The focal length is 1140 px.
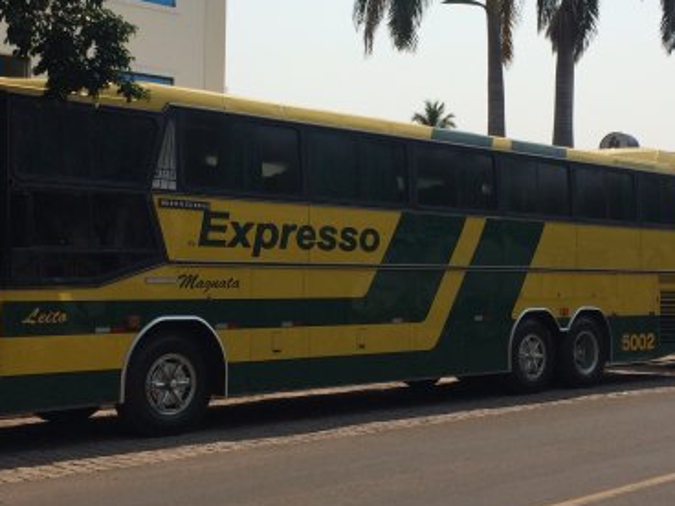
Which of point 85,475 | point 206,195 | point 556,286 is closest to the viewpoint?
point 85,475

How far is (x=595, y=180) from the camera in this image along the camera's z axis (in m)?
17.0

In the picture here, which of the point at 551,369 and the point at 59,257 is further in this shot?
the point at 551,369

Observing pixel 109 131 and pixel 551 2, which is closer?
pixel 109 131

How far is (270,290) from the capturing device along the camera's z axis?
504 inches

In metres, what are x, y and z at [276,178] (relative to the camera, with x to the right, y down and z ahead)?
(-0.68, -0.83, 12.83)

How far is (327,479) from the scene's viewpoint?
9.45 meters

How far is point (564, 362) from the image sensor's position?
1649 cm

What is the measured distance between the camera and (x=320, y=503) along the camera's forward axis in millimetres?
8442

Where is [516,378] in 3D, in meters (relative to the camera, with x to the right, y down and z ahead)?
(2.50, 1.75, 15.89)

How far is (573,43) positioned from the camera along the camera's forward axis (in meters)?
25.6

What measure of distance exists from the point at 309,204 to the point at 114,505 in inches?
210

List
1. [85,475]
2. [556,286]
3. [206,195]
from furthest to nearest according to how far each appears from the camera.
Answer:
[556,286], [206,195], [85,475]

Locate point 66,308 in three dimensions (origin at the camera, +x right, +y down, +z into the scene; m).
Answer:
(-2.55, 0.52, 11.07)

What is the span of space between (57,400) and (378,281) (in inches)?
174

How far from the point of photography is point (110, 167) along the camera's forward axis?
11.4 m

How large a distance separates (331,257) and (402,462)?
374cm

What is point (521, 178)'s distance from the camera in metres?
15.8

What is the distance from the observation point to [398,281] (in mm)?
14199

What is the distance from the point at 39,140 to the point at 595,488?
602cm

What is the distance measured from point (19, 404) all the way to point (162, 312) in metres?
1.73

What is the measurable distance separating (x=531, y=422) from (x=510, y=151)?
14.3 feet
